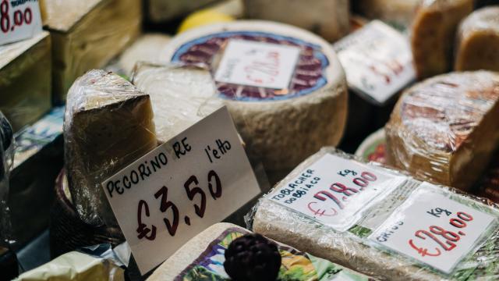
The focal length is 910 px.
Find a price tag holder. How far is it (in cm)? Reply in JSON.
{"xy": [182, 188], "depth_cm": 64.5}
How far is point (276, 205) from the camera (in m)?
0.64
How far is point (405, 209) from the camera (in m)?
0.63
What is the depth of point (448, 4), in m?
0.86
